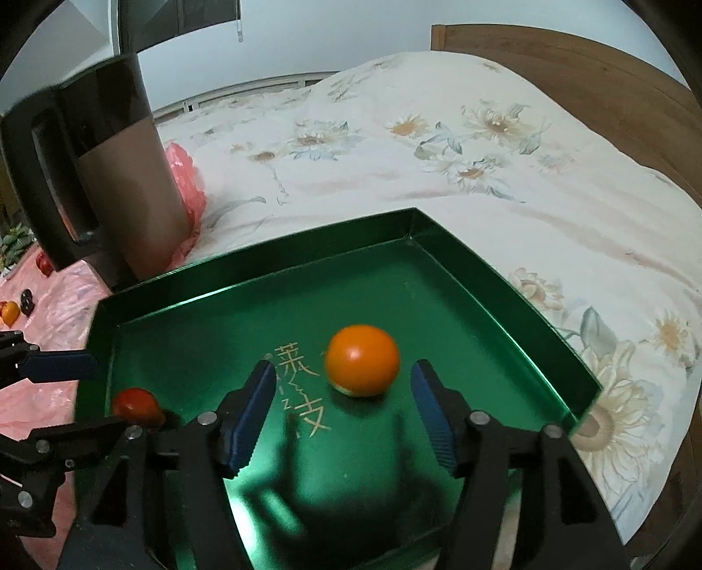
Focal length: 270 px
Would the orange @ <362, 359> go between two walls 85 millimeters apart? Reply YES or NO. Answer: YES
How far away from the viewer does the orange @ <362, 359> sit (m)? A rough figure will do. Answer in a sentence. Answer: In camera coordinates, the orange @ <362, 359> has a depth of 0.12 meters.
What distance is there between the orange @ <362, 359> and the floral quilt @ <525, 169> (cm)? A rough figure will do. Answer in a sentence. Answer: Between the orange @ <362, 359> and the floral quilt @ <525, 169>, the distance is 43 centimeters.
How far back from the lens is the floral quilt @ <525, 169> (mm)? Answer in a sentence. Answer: From where the picture was taken, the floral quilt @ <525, 169> is about 336 millimeters away.
